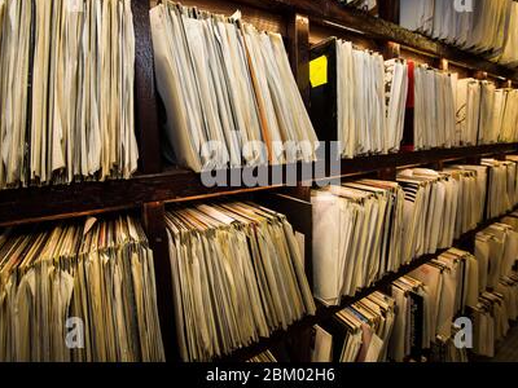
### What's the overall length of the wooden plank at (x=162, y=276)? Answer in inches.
About 15.2 inches.

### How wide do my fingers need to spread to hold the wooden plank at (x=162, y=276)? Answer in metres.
About 0.038 metres.

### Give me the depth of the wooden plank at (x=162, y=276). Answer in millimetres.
About 738 millimetres.

